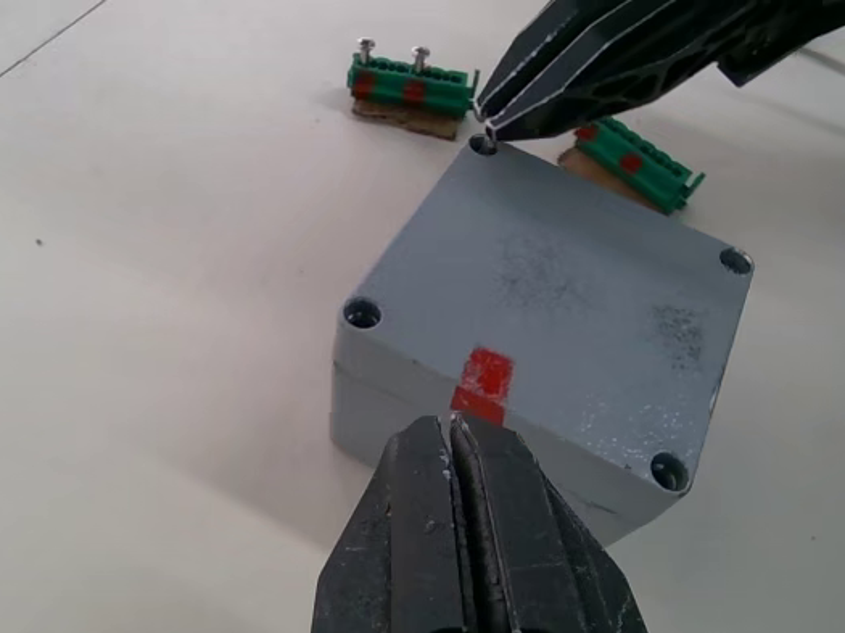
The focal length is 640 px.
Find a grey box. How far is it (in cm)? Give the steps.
Pixel: (612, 305)
Opposite edges: (366, 280), (715, 399)
Size in pixels = √((715 − 366)² + (399 − 280)²) = 369 px
Real size ≈ 7.7 cm
Depth = focal length × real size / size in pixels = 640 × 7.7 / 369 = 13.4 cm
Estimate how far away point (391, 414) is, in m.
0.142
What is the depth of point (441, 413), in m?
0.132
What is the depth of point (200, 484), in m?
0.158
